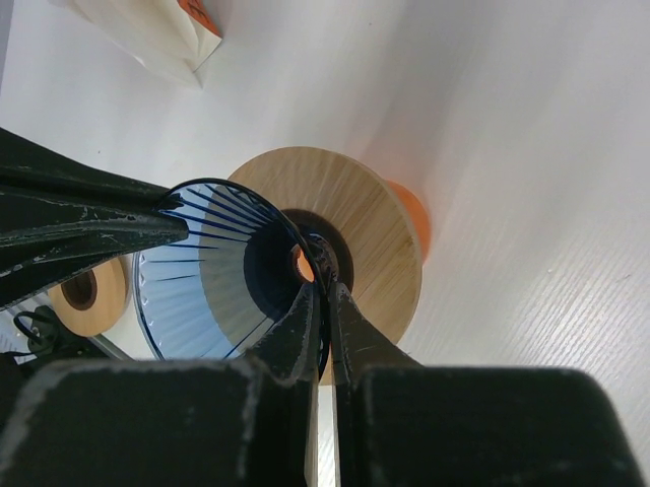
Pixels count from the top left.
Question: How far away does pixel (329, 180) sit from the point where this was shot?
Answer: 0.187 m

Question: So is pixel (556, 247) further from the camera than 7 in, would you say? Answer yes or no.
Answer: Yes

